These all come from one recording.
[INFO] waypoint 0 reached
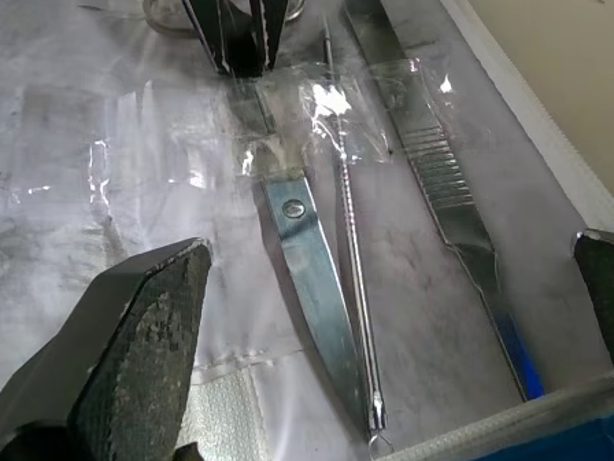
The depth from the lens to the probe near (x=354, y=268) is 0.103 metres.
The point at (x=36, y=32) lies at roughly 0.142 metres from the camera.
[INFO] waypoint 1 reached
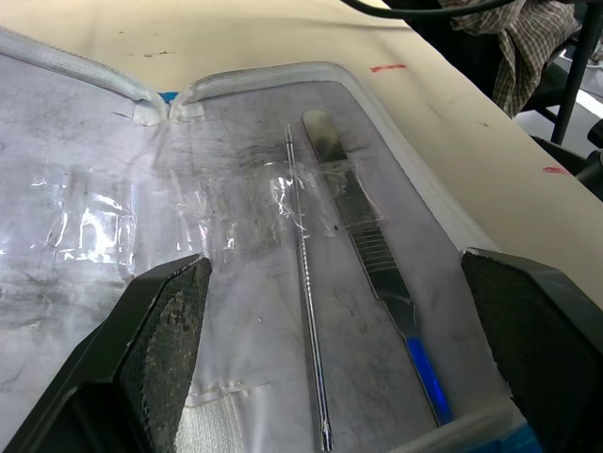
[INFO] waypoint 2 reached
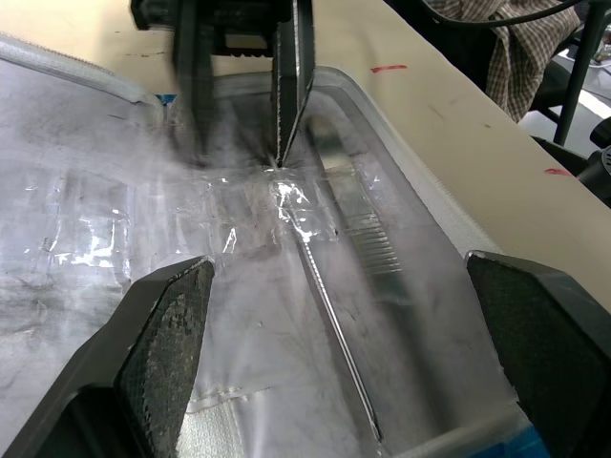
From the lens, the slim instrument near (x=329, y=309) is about 0.098 metres away.
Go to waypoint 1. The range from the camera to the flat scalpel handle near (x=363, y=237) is 0.112 metres.
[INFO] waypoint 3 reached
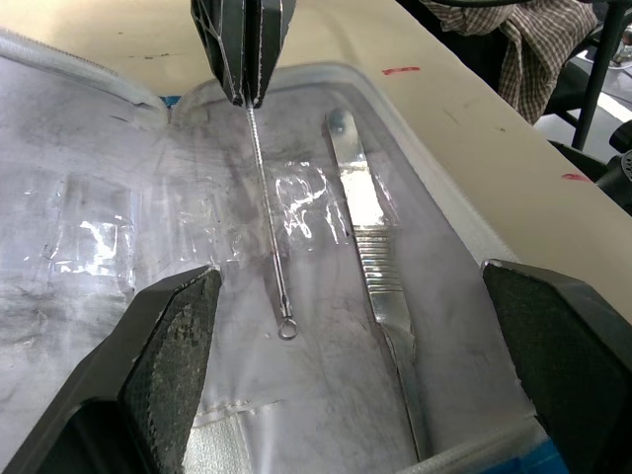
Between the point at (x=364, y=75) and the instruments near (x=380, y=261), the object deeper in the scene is the point at (x=364, y=75).
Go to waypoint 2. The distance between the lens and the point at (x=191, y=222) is 0.112 metres.
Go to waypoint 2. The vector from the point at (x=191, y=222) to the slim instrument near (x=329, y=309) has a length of 0.048 metres.
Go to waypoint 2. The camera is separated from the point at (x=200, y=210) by 0.115 metres.
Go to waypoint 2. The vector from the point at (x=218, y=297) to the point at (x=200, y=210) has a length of 0.031 metres.
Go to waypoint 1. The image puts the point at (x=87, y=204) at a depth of 0.108 metres.
